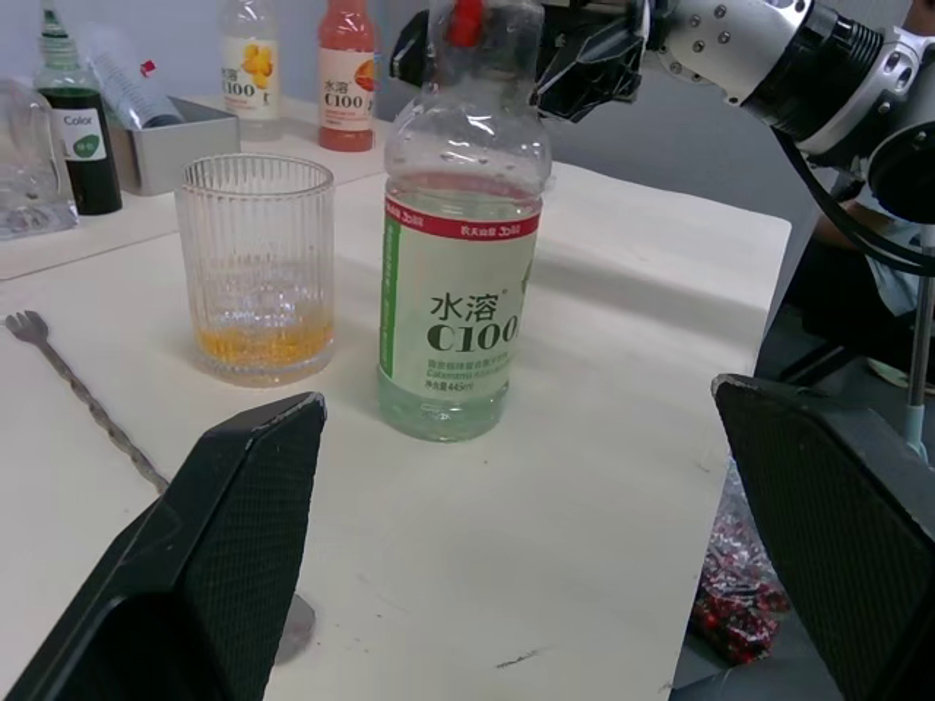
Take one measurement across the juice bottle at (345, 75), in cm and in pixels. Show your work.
Real size ≈ 6.0 cm
Opposite edges: (320, 75), (376, 75)
Size in pixels = 376 - 320 = 56 px
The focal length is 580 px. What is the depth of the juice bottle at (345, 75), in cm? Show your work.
Depth = focal length * real size / size in pixels = 580 * 6.0 / 56 = 62.1 cm
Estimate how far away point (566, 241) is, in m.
0.497
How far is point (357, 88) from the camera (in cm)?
62.7
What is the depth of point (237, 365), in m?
0.271
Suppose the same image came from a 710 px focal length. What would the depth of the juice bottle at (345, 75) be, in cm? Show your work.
Depth = focal length * real size / size in pixels = 710 * 6.0 / 56 = 76.1 cm
